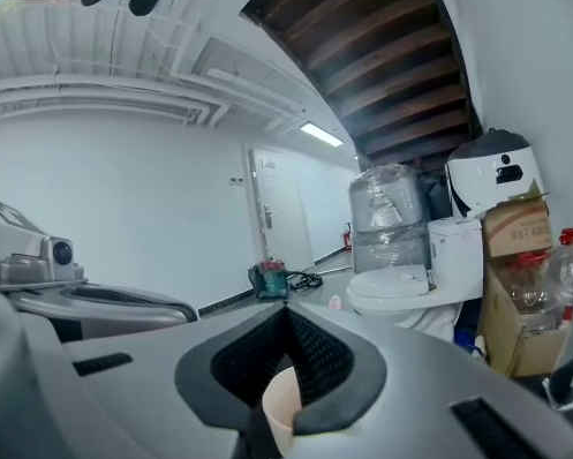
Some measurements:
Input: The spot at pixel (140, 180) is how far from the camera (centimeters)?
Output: Roughly 145cm from the viewpoint.
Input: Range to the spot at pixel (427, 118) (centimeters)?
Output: About 127cm.
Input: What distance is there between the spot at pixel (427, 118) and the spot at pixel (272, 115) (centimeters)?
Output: It comes to 198cm.
